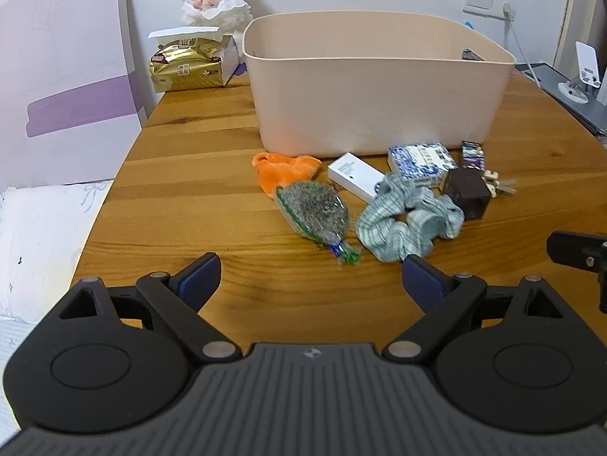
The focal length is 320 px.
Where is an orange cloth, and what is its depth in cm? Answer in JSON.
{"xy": [277, 170], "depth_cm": 29.4}
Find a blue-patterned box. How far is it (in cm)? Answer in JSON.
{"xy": [426, 164], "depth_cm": 29.8}
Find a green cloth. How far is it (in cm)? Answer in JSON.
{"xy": [390, 238], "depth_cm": 23.6}
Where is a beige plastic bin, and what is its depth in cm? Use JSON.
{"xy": [338, 84], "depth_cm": 26.6}
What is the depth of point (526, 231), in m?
0.26
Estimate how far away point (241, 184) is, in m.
0.32
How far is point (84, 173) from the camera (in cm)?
68.0
